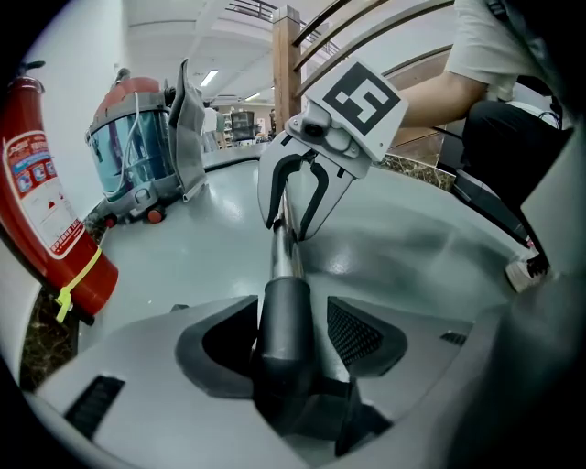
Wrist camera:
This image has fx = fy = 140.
How much distance separates the camera from pixel (367, 190)? No need to be exact. 44 centimetres
How much distance separates the camera from the collar near (287, 311)? No need to be exact. 8 centimetres
How much distance separates the camera from pixel (248, 287)? No need to be exact. 18 centimetres
How much distance separates the camera from pixel (372, 194)? No need to be exact. 42 centimetres
